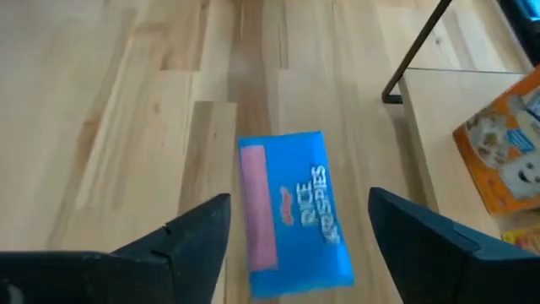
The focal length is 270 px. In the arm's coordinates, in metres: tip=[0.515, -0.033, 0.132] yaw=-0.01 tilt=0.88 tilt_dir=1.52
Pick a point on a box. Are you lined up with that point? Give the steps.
Box: pixel (290, 210)
Going straight down, the gripper lands at: (296, 208)
Offset right in the image ≈ -0.003 m
Offset up in the image ≈ -0.001 m
Image right, in the arm's axes = (cos(yaw), sin(yaw)) = (cos(-0.01), sin(-0.01)) = (1.000, -0.010)
Image up, in the arm's axes = (-sin(yaw), cos(yaw)) = (0.010, 1.000)
Move = offset right × image right + offset up × image up = -0.003 × (1.000, -0.010) + (-0.001) × (0.010, 1.000) = (-0.003, -0.001) m
Target = tip + move = (0.515, -0.033) + (-0.003, -0.001) = (0.512, -0.034) m
Length of the move = √((-0.003)² + (-0.001)²) = 0.003 m
Lined up (within 0.02 m)? 0.003 < 0.02, so yes
